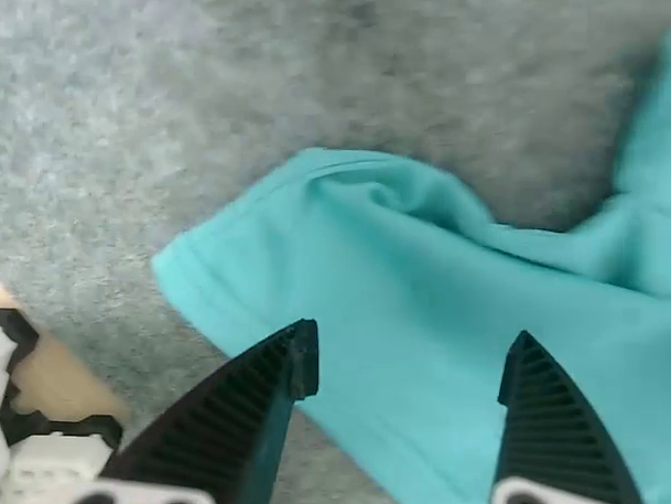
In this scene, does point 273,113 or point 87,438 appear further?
point 87,438

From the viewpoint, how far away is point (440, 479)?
205mm

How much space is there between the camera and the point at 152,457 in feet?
0.27

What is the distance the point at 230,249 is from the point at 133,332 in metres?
0.05

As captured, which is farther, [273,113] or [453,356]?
[453,356]

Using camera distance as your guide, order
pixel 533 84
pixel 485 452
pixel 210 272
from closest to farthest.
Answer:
pixel 533 84
pixel 210 272
pixel 485 452

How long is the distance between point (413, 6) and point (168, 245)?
109mm

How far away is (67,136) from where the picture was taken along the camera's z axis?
0.524 ft

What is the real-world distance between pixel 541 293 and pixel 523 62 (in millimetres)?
74

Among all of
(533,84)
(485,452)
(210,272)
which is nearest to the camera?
(533,84)

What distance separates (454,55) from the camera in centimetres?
14.8

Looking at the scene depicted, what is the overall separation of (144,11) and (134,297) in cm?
9.3

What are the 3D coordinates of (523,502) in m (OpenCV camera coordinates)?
(0.027, 0.036, 0.072)

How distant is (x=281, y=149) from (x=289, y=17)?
3.8 centimetres

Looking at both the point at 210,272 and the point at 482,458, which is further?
the point at 482,458

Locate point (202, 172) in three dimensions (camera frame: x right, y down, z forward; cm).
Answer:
(-4.3, -2.6, 16.3)

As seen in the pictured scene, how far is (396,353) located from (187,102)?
0.11 meters

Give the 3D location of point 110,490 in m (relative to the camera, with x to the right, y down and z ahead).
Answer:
(-0.032, 0.034, 0.072)

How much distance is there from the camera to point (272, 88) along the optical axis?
153 millimetres

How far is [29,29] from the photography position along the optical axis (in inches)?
5.91

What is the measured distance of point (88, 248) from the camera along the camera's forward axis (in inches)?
6.76

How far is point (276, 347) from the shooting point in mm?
120

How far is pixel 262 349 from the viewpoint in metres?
0.12
